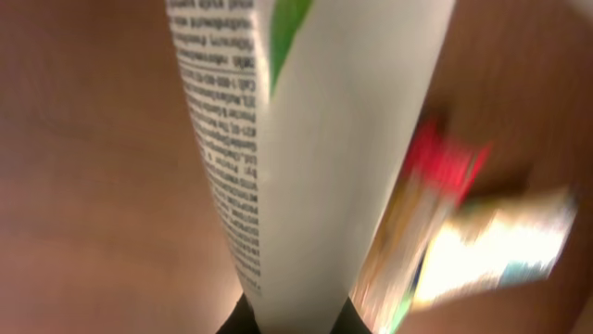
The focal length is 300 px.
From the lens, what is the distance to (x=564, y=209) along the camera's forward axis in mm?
379

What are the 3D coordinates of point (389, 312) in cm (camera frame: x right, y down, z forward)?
(10.2, 15.5, 31.7)

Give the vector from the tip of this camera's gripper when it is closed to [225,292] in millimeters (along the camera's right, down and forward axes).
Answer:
(-76, 106, 239)

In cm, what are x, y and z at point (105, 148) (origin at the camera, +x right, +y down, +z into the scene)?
(-17.1, -1.5, 27.0)

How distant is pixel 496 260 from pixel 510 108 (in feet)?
0.674

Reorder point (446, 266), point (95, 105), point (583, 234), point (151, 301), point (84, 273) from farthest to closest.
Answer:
point (583, 234) > point (446, 266) > point (151, 301) > point (84, 273) > point (95, 105)

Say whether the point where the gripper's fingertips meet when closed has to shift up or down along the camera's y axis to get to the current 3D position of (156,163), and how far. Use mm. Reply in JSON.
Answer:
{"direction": "up", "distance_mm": 37}

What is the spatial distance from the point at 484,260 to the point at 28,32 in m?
0.541

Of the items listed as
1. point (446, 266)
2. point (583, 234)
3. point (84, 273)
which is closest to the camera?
point (84, 273)

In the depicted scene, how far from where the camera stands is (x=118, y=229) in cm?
28.7

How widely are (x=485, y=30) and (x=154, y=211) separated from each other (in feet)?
1.404

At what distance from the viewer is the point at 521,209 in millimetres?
376

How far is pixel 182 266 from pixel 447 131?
0.350 m

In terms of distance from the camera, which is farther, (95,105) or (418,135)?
(418,135)

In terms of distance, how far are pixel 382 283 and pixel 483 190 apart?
0.214m

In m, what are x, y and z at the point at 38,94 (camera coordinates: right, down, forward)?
(-0.213, -0.060, 0.248)

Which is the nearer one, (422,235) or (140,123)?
(140,123)

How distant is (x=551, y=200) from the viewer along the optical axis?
1.262 feet

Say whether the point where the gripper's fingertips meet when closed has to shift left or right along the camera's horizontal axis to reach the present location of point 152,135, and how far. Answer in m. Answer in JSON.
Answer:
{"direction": "left", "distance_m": 0.132}

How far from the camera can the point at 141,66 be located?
0.867ft

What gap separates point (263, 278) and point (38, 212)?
0.301 meters

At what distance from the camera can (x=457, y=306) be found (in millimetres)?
453

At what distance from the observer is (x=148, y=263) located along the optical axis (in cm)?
30.3

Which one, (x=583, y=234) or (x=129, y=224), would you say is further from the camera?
(x=583, y=234)

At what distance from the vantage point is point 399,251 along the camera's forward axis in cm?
31.9

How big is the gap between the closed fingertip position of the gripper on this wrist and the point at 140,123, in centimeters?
23.9

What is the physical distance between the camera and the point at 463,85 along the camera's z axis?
0.368m
